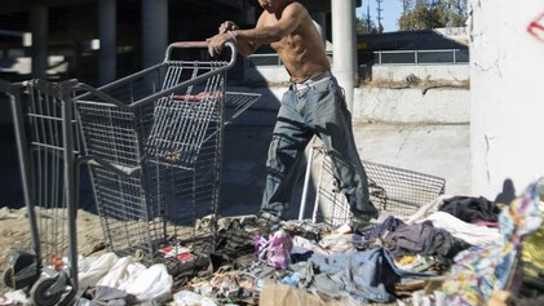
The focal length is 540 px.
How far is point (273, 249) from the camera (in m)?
3.56
